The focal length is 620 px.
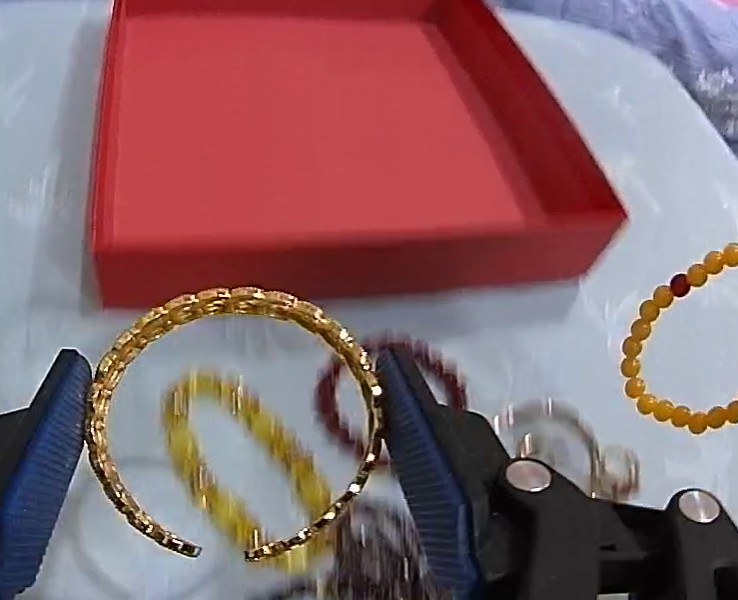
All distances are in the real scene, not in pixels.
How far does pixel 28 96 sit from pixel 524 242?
0.283 metres

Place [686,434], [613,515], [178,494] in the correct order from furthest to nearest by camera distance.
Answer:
[686,434]
[178,494]
[613,515]

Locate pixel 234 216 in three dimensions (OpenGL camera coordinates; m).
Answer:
(-0.065, 0.040, -0.289)

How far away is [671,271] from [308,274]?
0.231 metres

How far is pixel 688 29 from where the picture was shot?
55.0cm

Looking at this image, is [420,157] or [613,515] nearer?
[613,515]

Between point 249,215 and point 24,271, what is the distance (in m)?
0.110

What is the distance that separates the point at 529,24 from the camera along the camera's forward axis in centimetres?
47.1

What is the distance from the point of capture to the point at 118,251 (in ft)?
0.680

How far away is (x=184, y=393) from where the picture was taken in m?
0.235

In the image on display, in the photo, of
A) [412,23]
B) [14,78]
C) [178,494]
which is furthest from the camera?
[412,23]

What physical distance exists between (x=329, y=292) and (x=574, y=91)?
0.913 feet

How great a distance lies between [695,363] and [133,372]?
288mm

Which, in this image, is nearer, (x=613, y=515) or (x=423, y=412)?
(x=613, y=515)

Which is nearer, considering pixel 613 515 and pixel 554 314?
pixel 613 515

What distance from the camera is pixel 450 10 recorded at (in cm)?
41.9

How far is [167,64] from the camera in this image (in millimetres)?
339

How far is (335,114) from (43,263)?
0.186 metres

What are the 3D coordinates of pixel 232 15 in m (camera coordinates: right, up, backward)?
(-0.087, 0.190, -0.373)

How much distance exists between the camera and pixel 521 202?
0.342 meters

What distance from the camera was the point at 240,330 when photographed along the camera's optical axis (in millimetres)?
258

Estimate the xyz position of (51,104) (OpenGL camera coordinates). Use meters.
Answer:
(-0.179, 0.109, -0.303)

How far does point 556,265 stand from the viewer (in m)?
0.297
